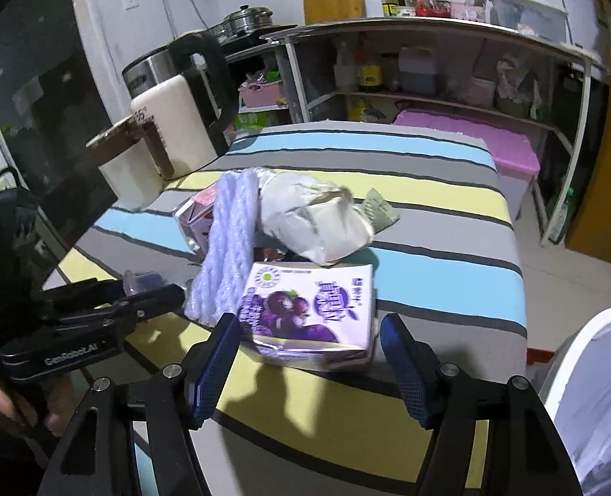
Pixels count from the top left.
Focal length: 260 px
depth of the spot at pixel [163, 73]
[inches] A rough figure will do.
11 inches

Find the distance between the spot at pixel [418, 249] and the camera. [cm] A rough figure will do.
18 centimeters

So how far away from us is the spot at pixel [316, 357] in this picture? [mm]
117 millimeters

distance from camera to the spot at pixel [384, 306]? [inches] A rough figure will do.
6 inches

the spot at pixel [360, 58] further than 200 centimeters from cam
no

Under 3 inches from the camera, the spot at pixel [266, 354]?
no

